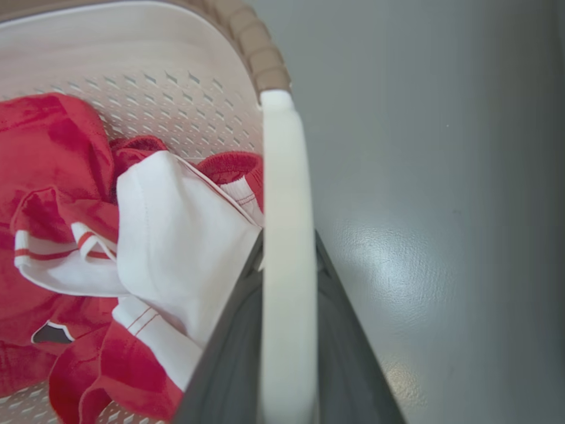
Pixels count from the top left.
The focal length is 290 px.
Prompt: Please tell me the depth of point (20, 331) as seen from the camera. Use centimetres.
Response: It's 18.5 cm away.

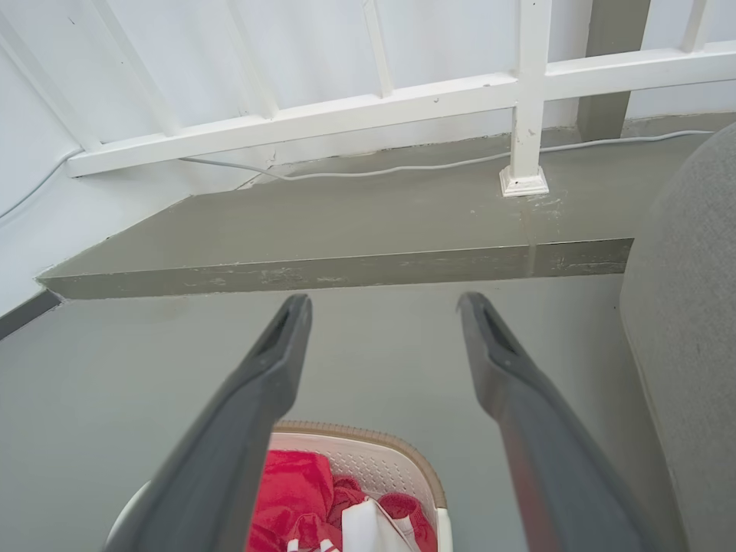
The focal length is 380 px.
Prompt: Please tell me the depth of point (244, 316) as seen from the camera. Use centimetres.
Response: It's 68.9 cm away.

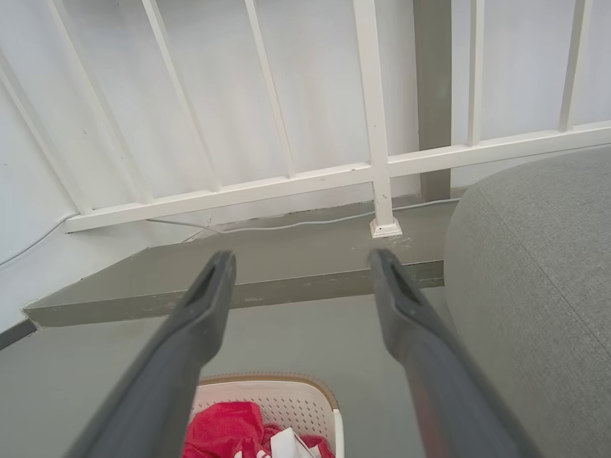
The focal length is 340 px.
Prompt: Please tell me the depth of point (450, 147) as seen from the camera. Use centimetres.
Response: It's 77.8 cm away.

